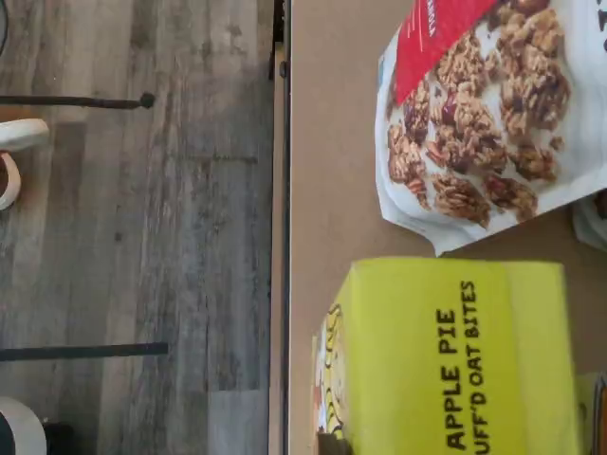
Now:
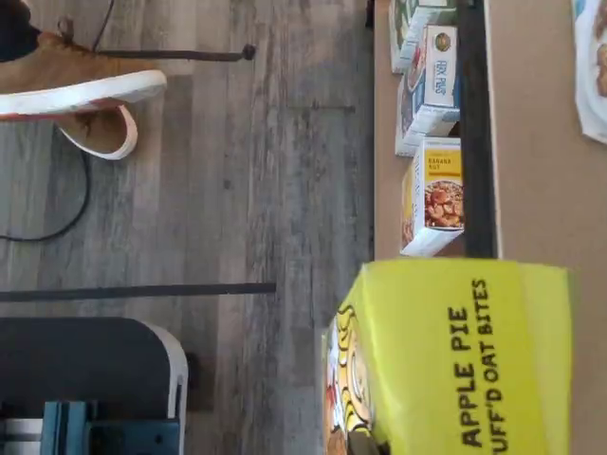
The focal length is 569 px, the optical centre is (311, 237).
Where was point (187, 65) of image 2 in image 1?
[81, 113]
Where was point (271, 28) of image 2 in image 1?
[172, 77]
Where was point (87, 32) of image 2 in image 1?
out of view
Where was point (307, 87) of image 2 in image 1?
[208, 137]
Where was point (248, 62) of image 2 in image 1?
[146, 110]
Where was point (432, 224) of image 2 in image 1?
hidden
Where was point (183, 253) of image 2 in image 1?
[66, 312]
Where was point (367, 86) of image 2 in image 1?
[270, 138]
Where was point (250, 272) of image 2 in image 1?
[140, 332]
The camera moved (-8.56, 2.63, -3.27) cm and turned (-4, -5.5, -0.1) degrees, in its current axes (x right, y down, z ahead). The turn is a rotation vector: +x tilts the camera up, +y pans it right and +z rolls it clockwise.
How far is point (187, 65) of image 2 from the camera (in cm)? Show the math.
Same point in image 1: (81, 113)
Lens distortion: small
Without the rotation = (81, 113) rotated by (4, 5.5, 0.1) degrees = (139, 75)
Disparity in x = 139 - 187 = -48 px
Pixels from centre = 139 - 311 = -172 px
Depth = (focal length * move right - pixels from centre * move ahead) / disparity = (569 * (-8.56) - (-172) * (-3.27)) / (-48) = (-4870.64 - 562.44) / (-48) = -5433.08 / (-48) = 113.2 cm
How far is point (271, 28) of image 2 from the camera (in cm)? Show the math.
Same point in image 1: (172, 77)
Lens distortion: small
Without the rotation = (172, 77) rotated by (4, 5.5, 0.1) degrees = (227, 36)
Disparity in x = 227 - 271 = -44 px
Pixels from centre = 227 - 311 = -84 px
Depth = (focal length * move right - pixels from centre * move ahead) / disparity = (569 * (-8.56) - (-84) * (-3.27)) / (-44) = (-4870.64 - 274.68) / (-44) = -5145.32 / (-44) = 116.9 cm
